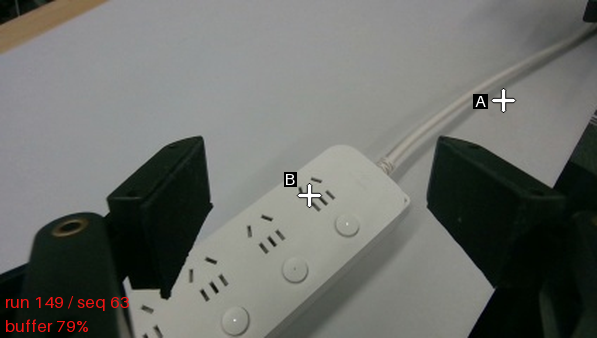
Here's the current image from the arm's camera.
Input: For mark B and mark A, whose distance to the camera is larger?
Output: Mark A.
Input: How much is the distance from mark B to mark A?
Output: 216 millimeters.
